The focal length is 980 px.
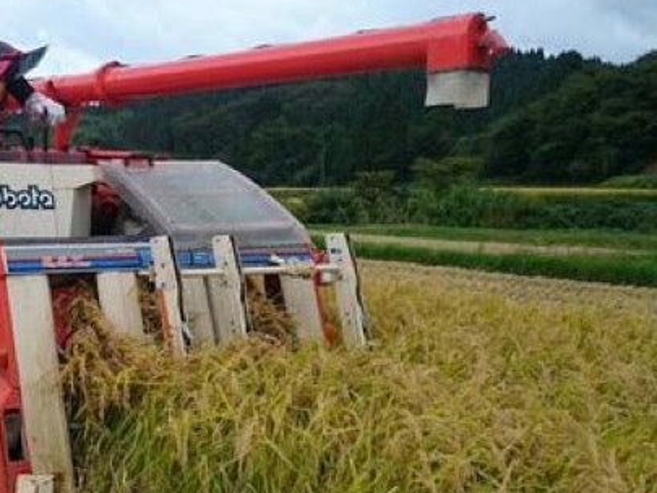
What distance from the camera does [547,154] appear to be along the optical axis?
176 ft

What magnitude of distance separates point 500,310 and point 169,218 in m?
2.26

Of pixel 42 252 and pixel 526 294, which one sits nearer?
pixel 42 252

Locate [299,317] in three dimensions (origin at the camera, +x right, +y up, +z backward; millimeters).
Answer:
(-155, -370, -5126)

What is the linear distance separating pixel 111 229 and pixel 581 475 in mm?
3678

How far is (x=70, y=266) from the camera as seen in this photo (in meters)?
4.46

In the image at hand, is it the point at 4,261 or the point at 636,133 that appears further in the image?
the point at 636,133

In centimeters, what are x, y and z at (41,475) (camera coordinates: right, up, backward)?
(-120, -96, -398)

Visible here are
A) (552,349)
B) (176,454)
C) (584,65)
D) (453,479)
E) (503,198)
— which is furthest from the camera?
(584,65)

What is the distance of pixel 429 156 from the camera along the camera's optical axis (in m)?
53.7

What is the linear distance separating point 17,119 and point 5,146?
0.29 m

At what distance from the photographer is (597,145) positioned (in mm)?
53409

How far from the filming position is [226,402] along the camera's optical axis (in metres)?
3.66

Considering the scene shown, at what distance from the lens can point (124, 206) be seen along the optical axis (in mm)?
5734

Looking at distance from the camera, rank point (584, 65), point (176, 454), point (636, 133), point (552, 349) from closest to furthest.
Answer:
point (176, 454), point (552, 349), point (636, 133), point (584, 65)

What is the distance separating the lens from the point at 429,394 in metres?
3.70

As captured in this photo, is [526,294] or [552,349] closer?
[552,349]

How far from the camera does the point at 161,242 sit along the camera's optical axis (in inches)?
175

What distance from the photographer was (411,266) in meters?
19.6

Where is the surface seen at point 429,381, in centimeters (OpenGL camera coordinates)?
(39, -53, -386)

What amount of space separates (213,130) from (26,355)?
99.4 ft

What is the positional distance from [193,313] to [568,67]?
2740 inches

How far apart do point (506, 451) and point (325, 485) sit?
601 millimetres
